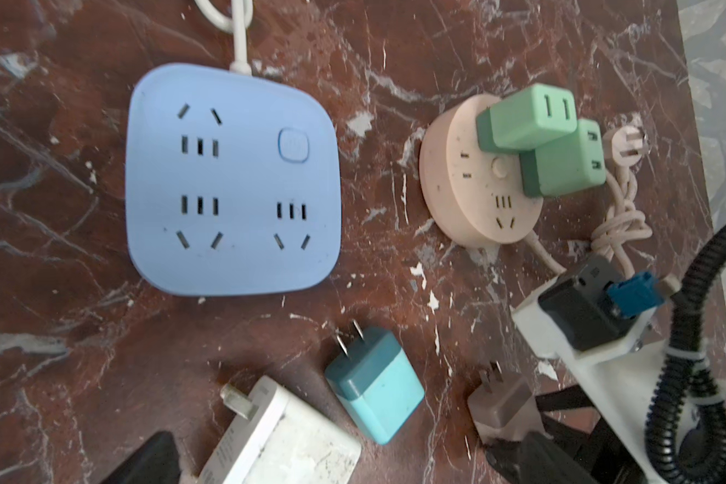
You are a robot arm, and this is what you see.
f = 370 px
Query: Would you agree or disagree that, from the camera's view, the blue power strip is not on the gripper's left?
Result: disagree
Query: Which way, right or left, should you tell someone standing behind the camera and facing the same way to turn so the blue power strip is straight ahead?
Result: left
